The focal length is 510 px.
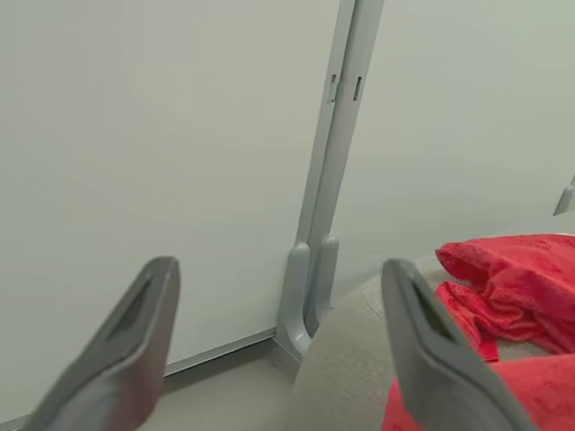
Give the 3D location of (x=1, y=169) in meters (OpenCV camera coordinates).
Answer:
(-0.273, -0.045, 0.475)

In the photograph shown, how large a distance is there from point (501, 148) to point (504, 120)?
0.222 feet

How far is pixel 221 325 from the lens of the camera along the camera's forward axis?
2.529 feet

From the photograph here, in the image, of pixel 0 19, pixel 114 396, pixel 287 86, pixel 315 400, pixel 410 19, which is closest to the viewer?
pixel 114 396

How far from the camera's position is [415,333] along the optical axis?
0.09m

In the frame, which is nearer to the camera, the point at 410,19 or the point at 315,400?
the point at 315,400

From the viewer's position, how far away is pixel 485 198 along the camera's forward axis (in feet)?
3.79

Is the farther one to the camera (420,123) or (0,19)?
(420,123)

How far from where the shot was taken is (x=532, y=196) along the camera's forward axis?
4.325 ft

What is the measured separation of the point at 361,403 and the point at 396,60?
20.58 inches

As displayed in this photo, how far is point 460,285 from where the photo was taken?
471 millimetres

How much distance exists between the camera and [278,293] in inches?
32.72

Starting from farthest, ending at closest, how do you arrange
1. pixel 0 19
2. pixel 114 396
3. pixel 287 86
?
pixel 287 86
pixel 0 19
pixel 114 396

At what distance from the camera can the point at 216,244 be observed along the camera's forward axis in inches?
27.42

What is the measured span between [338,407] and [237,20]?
0.43 metres

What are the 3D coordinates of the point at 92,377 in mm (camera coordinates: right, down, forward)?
(-28, 23, 71)

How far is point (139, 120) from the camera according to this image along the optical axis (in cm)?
55.1

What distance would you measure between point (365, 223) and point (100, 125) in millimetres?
514

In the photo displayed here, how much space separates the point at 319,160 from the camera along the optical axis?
0.77 metres

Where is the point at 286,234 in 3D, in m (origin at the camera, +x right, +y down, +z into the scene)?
(0.001, 0.028, 0.782)

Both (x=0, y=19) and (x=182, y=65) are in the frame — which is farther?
(x=182, y=65)

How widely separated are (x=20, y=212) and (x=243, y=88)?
0.29 metres

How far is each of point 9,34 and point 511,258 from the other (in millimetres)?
481
